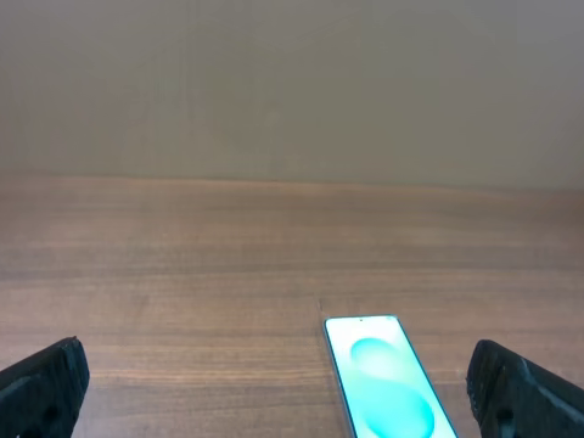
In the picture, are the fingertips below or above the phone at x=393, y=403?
The fingertips appear above the phone at x=393, y=403 in the picture.
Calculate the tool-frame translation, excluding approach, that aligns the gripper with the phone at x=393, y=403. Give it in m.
Shift 0.079 m to the right and 0.171 m down.
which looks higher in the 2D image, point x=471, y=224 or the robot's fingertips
Point x=471, y=224 is higher in the 2D image.
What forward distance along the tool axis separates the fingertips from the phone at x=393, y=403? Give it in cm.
Close to 12.6 cm.
